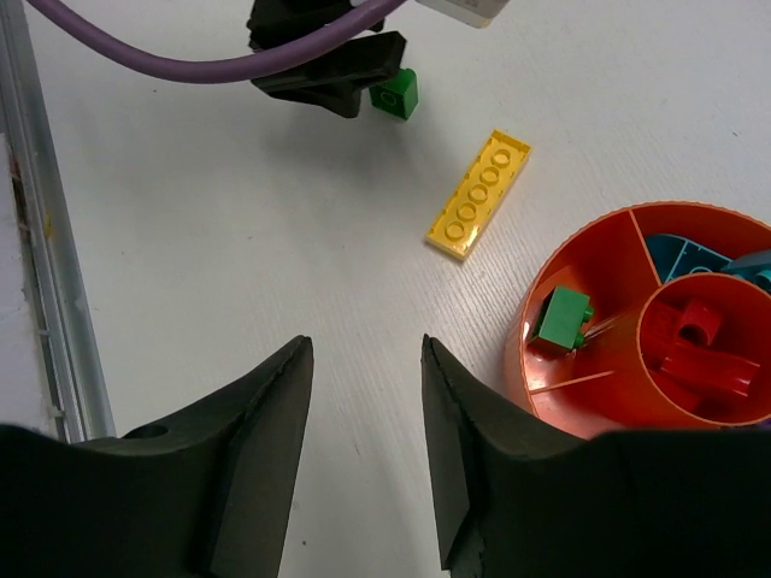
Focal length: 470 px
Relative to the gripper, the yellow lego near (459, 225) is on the right.
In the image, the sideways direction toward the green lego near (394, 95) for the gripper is right.
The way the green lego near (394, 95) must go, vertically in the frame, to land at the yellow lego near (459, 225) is down.
